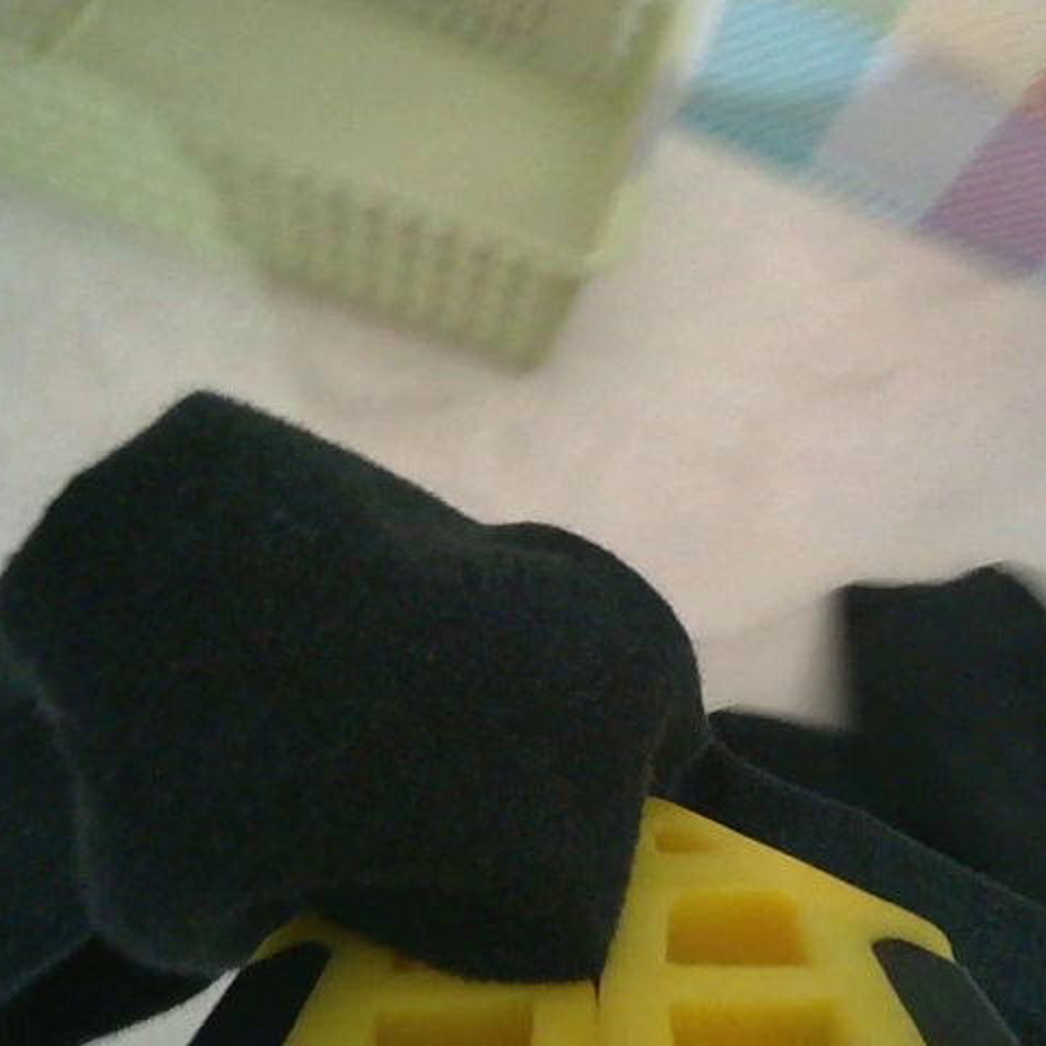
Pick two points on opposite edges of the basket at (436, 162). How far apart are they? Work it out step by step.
Physical size: about 26.2 cm
Opposite edges: (18, 180), (639, 180)
Size in pixels = 639 - 18 = 621 px
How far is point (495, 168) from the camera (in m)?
0.441
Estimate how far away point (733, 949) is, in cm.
7.2
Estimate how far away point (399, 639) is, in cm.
6.1
